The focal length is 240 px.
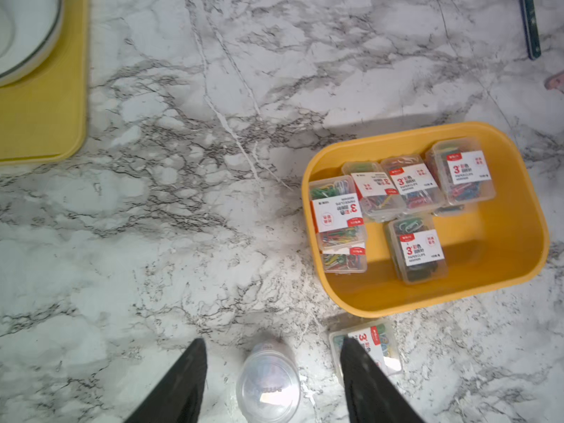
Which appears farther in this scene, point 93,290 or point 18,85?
point 18,85

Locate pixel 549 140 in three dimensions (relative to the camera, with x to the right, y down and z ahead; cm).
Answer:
(37.3, -9.3, 35.0)

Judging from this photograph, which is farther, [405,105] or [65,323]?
[405,105]

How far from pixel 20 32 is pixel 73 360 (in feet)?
1.227

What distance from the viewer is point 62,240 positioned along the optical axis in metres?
0.256

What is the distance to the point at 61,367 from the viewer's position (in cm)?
23.5

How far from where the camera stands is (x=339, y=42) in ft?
1.121

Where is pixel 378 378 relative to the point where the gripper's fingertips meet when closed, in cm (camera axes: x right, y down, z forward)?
(3.2, -0.8, -2.7)

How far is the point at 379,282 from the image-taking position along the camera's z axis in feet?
0.933

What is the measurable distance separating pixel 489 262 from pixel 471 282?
2.59 inches

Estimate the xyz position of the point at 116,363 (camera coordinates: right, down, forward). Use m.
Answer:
(-0.177, 0.152, 0.241)

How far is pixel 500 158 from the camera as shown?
0.905ft

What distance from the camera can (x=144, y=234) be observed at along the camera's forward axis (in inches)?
10.52

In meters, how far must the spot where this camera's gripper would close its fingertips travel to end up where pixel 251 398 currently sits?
0.154

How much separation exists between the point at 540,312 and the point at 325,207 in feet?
1.004

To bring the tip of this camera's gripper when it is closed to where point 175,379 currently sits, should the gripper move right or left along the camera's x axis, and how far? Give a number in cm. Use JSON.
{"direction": "left", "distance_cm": 2.8}

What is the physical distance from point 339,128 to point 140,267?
0.294 metres

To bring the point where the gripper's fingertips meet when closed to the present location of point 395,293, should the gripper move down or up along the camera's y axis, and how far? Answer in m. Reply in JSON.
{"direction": "down", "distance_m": 0.029}

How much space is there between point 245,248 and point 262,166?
0.321ft

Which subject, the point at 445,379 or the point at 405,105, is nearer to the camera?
the point at 445,379

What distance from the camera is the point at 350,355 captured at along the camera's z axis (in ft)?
0.265

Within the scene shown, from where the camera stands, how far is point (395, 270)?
29.0 cm

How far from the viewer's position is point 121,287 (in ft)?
0.835

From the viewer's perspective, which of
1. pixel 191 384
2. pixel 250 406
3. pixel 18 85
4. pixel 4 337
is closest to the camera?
pixel 191 384

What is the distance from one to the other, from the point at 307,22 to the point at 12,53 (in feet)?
1.239

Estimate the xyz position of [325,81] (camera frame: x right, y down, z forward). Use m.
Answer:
(0.058, -0.165, 0.328)

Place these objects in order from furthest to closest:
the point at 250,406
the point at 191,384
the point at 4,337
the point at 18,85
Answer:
the point at 18,85 → the point at 4,337 → the point at 250,406 → the point at 191,384
